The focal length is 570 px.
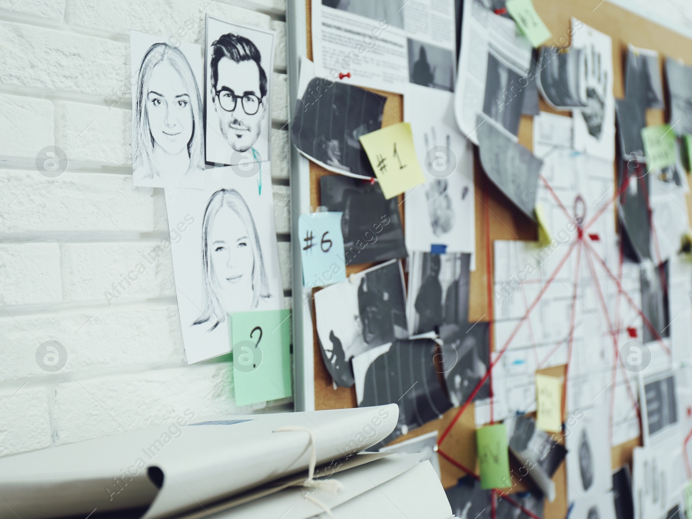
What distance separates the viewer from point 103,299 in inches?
22.7

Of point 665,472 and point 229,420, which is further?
point 665,472

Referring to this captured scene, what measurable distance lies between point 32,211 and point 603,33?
113cm

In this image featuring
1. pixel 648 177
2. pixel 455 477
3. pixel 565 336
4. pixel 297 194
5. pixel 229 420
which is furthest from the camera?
pixel 648 177

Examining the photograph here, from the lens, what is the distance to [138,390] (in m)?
0.60

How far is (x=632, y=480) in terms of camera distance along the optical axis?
1198 mm

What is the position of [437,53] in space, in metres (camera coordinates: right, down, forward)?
(0.14, -0.31, 0.87)

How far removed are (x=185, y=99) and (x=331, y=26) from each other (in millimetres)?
227

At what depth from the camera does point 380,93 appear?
793mm

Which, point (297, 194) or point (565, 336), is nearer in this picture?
point (297, 194)

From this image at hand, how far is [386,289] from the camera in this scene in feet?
2.60

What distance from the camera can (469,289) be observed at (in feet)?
2.98

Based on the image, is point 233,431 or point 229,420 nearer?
point 233,431

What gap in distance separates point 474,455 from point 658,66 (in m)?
1.01

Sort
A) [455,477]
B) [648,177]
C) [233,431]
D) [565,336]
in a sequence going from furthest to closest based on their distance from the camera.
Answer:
[648,177] > [565,336] > [455,477] > [233,431]

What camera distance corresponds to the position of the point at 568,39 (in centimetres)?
109

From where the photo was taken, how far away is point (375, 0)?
782 mm

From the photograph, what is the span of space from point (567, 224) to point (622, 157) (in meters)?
0.26

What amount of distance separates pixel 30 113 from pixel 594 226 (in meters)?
1.00

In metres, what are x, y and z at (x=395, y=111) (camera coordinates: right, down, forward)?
(0.07, -0.21, 0.81)

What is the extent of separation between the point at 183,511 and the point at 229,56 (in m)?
0.49

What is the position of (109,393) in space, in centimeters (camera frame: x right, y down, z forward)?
(-24, 14, 58)

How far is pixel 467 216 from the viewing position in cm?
91
